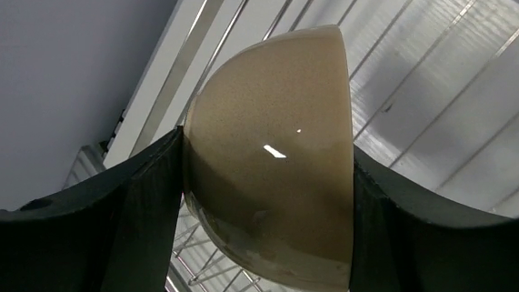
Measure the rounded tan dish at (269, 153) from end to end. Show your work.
Real size: about 8.3 cm
Opposite edges: (268, 40), (268, 278)
Size in the image = 278 - 40 = 238 px
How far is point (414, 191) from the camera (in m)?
0.09
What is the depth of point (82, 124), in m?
0.45
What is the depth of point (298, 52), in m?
0.12
